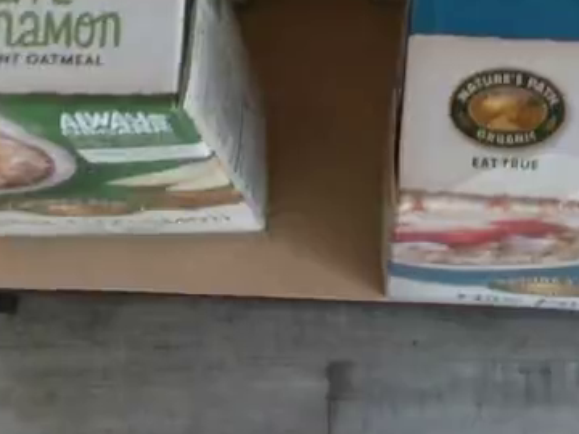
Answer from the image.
depth check: the point at (299, 417) beyond the point at (184, 118)?
Yes
depth check: the point at (20, 103) beyond the point at (322, 351)?
No
depth check: the point at (82, 73) beyond the point at (222, 344)?
No
I'd like to know the distance between the point at (82, 73) and the point at (20, 103). (in centimetres)
1.8 cm
